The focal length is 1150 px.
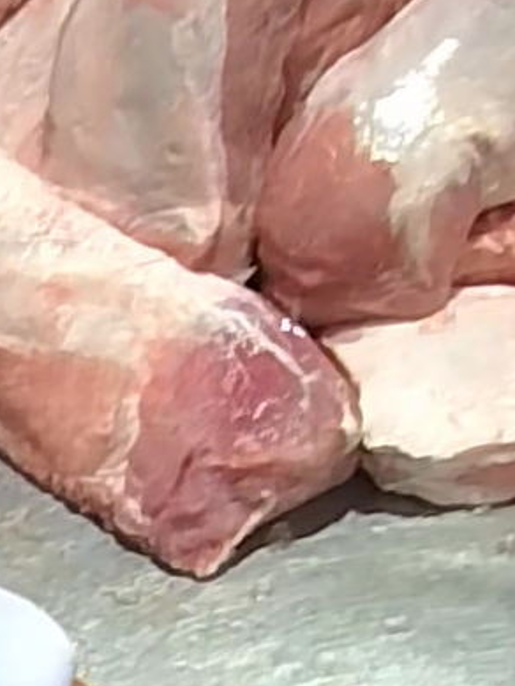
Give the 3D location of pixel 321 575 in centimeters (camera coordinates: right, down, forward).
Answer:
(3.2, 11.6, 57.1)

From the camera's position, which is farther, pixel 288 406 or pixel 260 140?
pixel 260 140

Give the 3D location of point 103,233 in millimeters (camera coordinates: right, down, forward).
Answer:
(-86, -61, 645)

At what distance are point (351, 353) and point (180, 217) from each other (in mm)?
120

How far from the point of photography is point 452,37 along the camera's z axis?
25.39 inches

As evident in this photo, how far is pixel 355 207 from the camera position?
608 millimetres

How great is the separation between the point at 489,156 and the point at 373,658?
273 millimetres

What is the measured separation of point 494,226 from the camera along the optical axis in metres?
0.67

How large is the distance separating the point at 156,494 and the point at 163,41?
0.24 metres

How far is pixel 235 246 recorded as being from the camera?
0.65 meters

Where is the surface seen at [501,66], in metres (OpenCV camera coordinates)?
(0.133, -0.151, 0.639)

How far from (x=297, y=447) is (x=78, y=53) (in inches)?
10.60

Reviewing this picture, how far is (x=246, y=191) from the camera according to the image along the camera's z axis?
648 mm

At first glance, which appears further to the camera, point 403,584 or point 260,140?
point 260,140

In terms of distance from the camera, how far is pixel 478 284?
0.67m

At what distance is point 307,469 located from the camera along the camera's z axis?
0.56 m

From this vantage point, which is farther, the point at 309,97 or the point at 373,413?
the point at 309,97

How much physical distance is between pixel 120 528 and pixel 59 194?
197 mm

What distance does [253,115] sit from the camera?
645 mm

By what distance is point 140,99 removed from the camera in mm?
637

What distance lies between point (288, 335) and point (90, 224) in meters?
0.13
